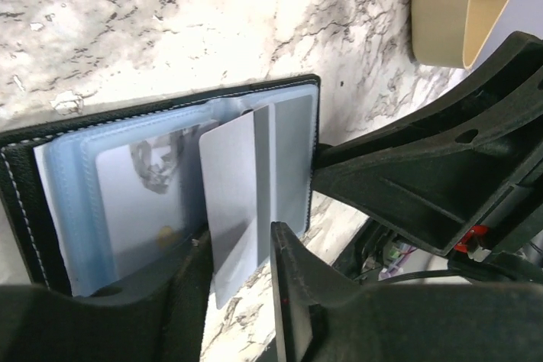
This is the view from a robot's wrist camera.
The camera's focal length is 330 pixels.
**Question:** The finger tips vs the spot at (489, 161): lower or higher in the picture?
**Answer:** lower

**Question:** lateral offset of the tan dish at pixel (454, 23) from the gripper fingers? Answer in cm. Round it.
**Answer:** 15 right

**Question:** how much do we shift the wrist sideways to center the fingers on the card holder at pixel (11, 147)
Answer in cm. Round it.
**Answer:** 6 left

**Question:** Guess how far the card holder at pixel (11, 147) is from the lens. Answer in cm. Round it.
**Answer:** 9

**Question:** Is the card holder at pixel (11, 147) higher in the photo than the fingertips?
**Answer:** yes

